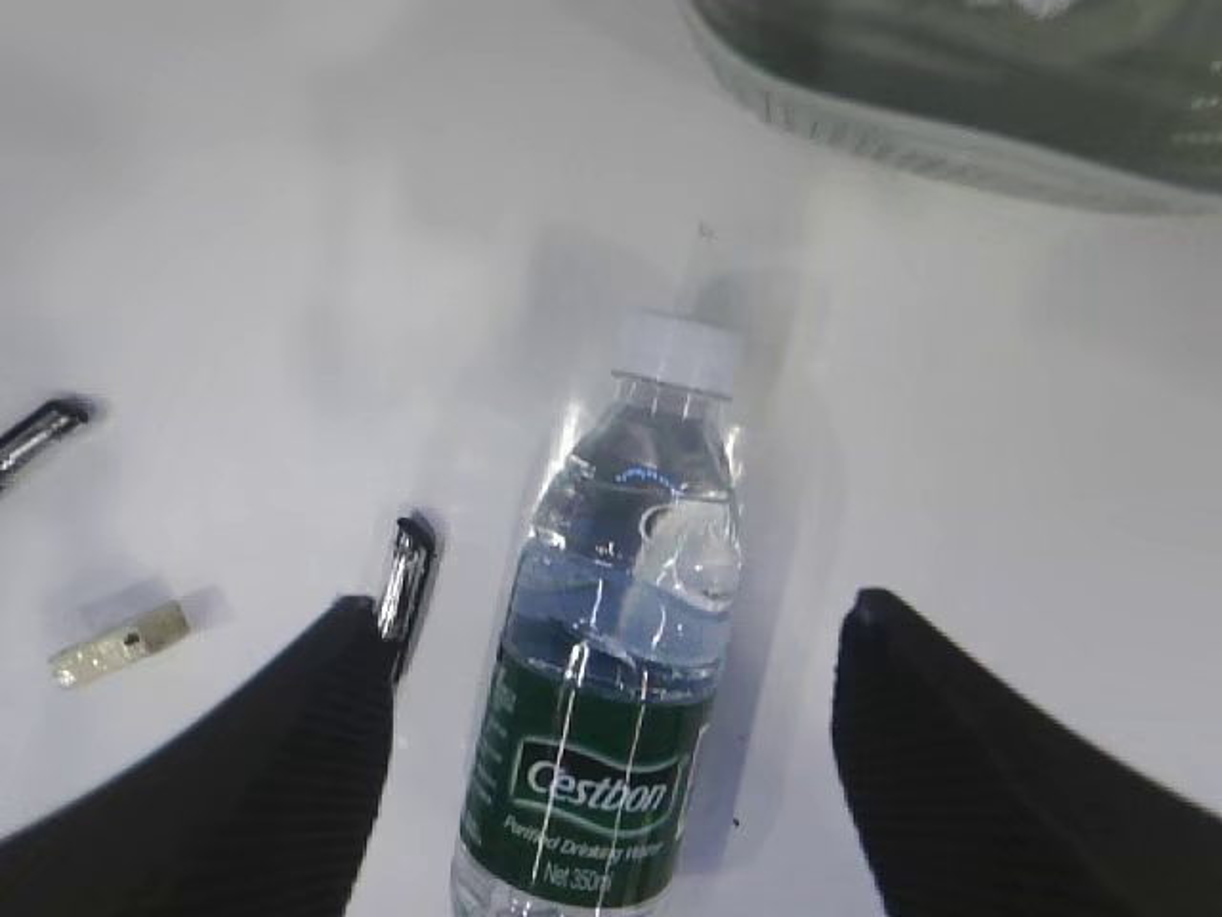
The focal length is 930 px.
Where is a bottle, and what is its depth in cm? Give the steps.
Location: (631, 562)
Endpoints: (508, 603), (724, 651)
Apparent span = √((724 − 508)² + (651 − 603)²) = 221 px
True span ≈ 5.7 cm
Distance = focal length × true span ÷ apparent span = 930 × 5.7 ÷ 221 = 24.0 cm
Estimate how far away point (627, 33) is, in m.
0.267
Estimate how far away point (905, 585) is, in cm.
26.9
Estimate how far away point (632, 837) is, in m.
0.229
